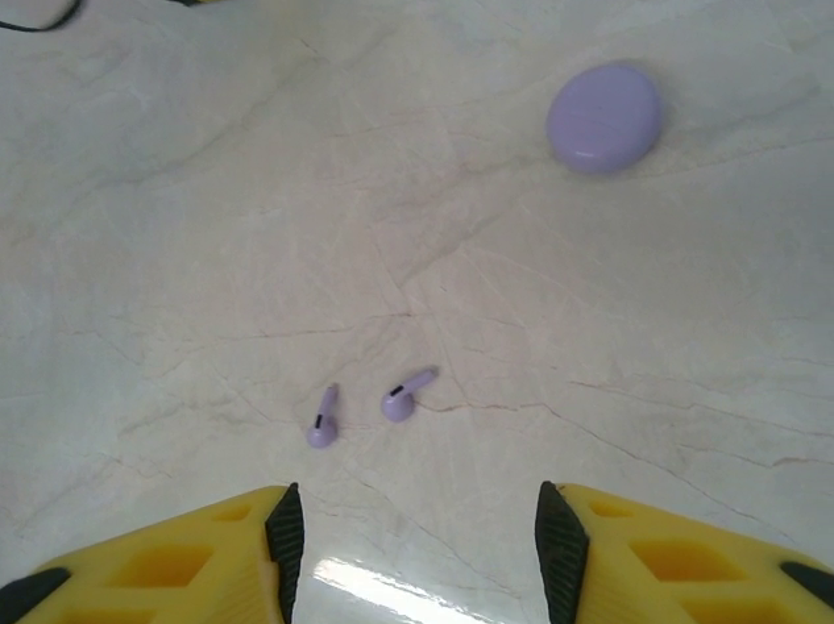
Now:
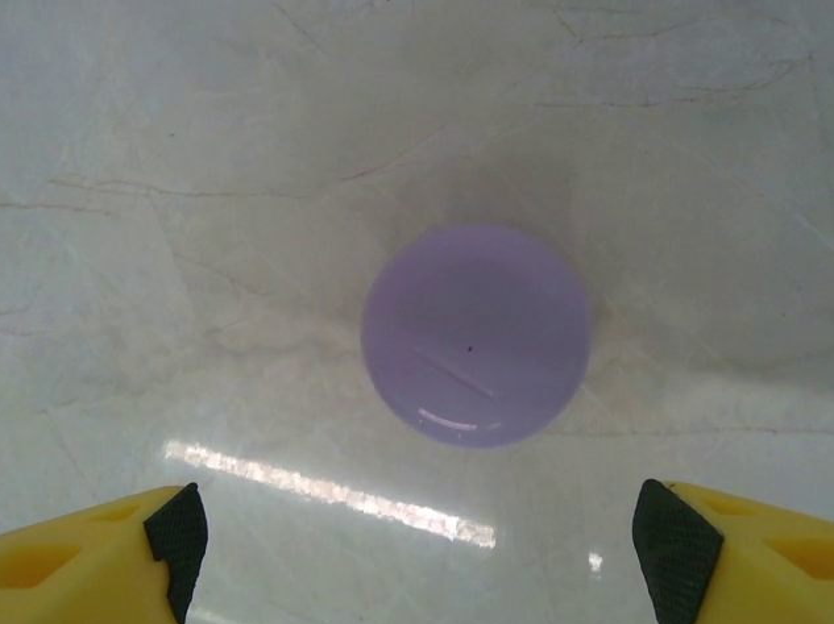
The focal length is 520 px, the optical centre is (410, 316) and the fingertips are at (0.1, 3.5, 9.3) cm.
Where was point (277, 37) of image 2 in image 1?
[503, 33]
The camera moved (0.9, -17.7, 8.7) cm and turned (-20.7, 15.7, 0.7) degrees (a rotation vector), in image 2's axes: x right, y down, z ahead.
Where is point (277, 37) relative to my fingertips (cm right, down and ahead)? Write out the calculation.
Same point in image 1: (503, 33)
Lens distortion: small
Corrected for the turn = (503, 33) rotated by (20.7, -15.7, -0.7) degrees = (359, -281)
Shift in y = -281 − 37 = -318 px
Pixels from centre = -281 − 316 = -597 px
Depth = (focal length × move down − pixels from centre × move ahead) ÷ shift = (520 × (-17.7) − (-597) × 8.7) ÷ (-318) = (-9204 − (-5193.9)) ÷ (-318) = -4010.1 ÷ (-318) = 12.6 cm
Right of the camera = (x − centre x) × depth ÷ focal length = (277 − 410) × 12.6 ÷ 520 = -3.2 cm
Down from the camera = (y − centre y) × depth ÷ focal length = (37 − 316) × 12.6 ÷ 520 = -6.8 cm
Offset = (right, down, depth) − fingertips = (-3.2, -6.8, 12.6) − (0.1, 3.5, 9.3) = (-3.3, -10.3, 3.3) cm
Between the fingers? no
